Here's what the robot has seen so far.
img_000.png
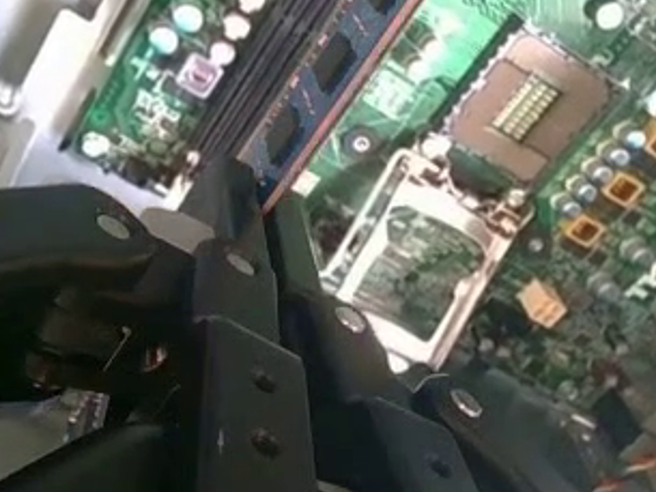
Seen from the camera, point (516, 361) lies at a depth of 33.2 centimetres.
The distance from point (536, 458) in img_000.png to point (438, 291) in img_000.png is 19.5 centimetres.
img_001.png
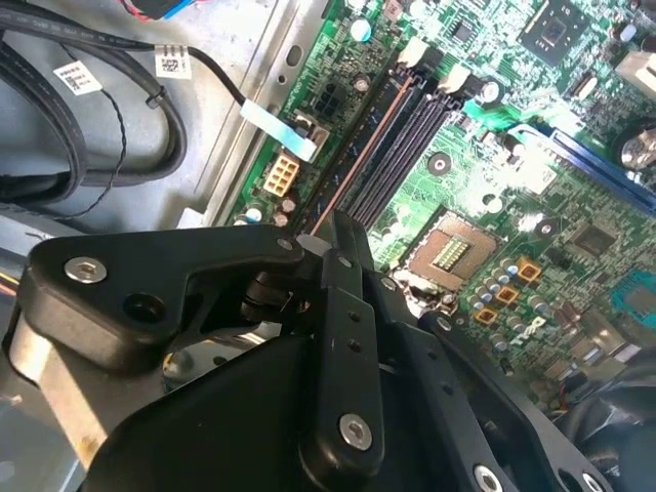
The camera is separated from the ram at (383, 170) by 19.6 centimetres.
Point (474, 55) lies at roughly 17.6 centimetres from the camera.
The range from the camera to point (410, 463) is 6.8 centimetres.
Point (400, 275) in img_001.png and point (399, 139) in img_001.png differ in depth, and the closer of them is point (399, 139) in img_001.png.
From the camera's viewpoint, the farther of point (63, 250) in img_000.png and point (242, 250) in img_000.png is point (242, 250) in img_000.png.
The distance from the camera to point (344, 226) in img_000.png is 28.9 centimetres.
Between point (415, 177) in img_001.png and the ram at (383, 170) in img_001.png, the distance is 1.9 centimetres.
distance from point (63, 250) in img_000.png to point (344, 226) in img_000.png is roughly 19.5 centimetres
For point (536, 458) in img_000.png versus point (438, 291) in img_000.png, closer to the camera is point (536, 458) in img_000.png.
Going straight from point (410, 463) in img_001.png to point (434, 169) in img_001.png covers 15.9 centimetres.
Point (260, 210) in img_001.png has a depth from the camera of 20.5 centimetres.
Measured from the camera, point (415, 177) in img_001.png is 20.4 centimetres away.
